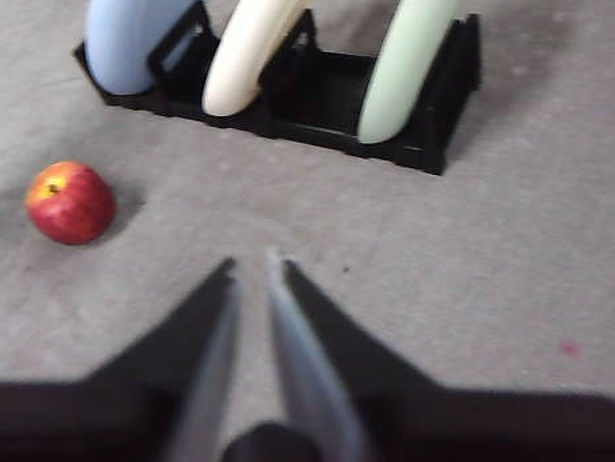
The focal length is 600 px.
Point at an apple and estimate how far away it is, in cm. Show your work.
Pixel: (71, 202)
Opposite edges: (35, 180), (107, 228)
Apparent span = sqrt((107 - 35)**2 + (228 - 180)**2) = 87 px
True span ~ 7.7 cm
Depth = focal length * true span / apparent span = 600 * 7.7 / 87 = 53.1 cm
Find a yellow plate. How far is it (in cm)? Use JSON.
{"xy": [267, 15], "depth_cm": 47.5}
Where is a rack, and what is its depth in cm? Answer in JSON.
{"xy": [412, 147], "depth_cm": 49.5}
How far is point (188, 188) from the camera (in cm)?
57.0
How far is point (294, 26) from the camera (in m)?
0.56
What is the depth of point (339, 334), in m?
0.09
